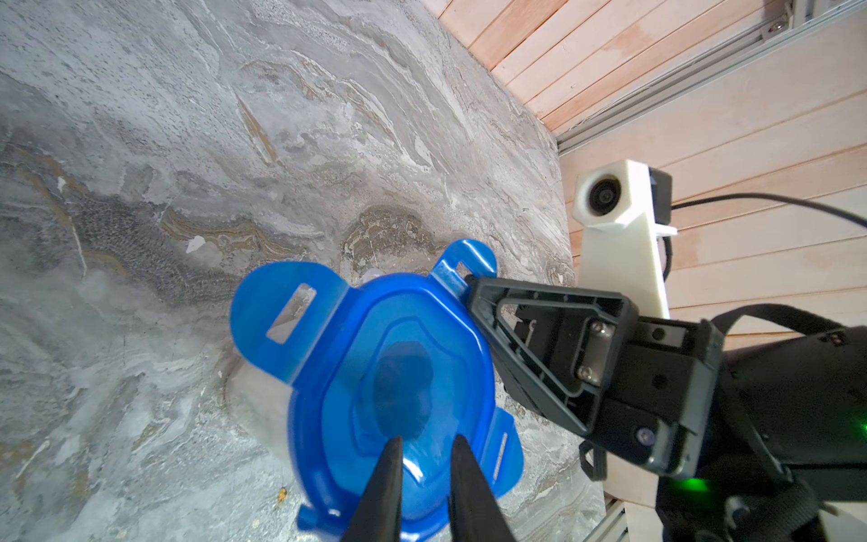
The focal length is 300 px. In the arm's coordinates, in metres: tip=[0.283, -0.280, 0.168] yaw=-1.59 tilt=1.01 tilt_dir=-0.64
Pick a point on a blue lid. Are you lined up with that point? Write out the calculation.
Blue lid: pixel (365, 392)
Spot straight below the gripper: (412, 446)
Gap right in the image ≈ -0.017 m
Gap up in the image ≈ 0.017 m
Image right, in the arm's axes = (cos(yaw), sin(yaw)) = (cos(-1.59), sin(-1.59)) = (-0.019, -1.000)
Image up, in the arm's axes = (-sin(yaw), cos(yaw)) = (1.000, -0.019)
Move = gap right × image right + gap up × image up = -0.017 × (-0.019, -1.000) + 0.017 × (1.000, -0.019) = (0.017, 0.017) m
Goal = tip + move = (0.283, -0.280) + (0.017, 0.017) = (0.300, -0.263) m
Length of the move = √(0.017² + 0.017²) = 0.024 m
Lined up (within 0.02 m)? 0.024 ≥ 0.02, so no
